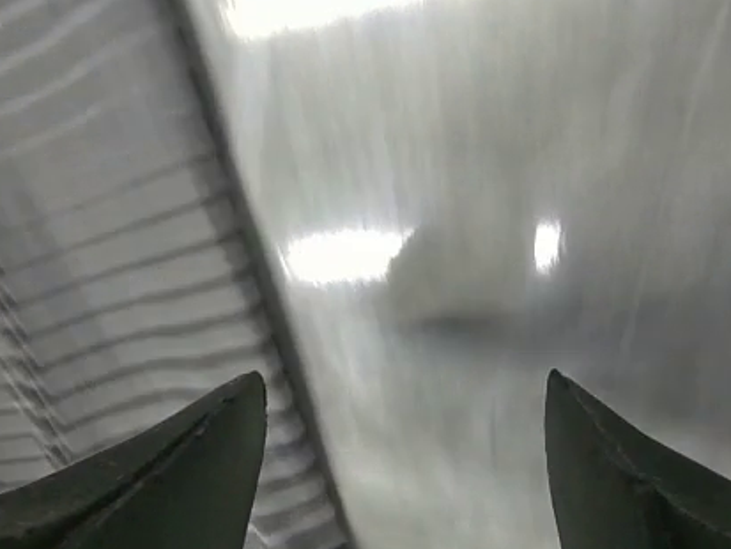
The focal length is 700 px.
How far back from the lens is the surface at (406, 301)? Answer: about 16.2cm
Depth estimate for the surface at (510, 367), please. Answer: about 15.5cm
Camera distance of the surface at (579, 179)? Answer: about 13.3cm
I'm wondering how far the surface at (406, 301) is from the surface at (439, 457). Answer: about 4.3cm
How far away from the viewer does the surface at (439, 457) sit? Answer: about 17.4cm
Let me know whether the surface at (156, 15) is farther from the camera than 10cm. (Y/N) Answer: Y
